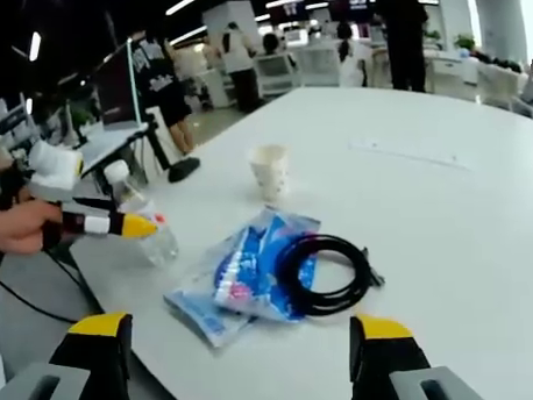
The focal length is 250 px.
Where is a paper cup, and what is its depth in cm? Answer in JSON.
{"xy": [270, 171], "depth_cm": 39.6}
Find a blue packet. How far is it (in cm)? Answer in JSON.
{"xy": [250, 276], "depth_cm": 28.9}
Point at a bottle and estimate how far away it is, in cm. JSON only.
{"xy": [162, 245], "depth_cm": 35.2}
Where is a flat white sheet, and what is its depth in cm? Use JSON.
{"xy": [407, 151], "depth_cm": 43.7}
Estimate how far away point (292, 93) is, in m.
1.063
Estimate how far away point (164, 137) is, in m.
1.996
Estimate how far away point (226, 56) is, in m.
2.903
